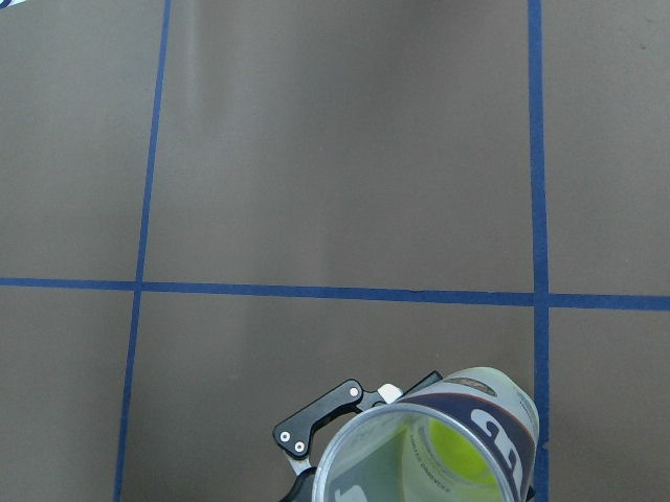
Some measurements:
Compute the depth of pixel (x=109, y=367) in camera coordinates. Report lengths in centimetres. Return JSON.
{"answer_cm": 52.6}
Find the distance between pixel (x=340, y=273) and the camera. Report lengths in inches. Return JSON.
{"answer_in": 16.9}
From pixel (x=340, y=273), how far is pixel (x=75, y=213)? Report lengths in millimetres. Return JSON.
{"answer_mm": 359}
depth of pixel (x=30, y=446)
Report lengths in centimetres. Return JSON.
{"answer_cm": 55.8}
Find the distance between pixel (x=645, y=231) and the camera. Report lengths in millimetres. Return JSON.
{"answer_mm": 337}
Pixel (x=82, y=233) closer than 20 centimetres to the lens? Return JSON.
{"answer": false}
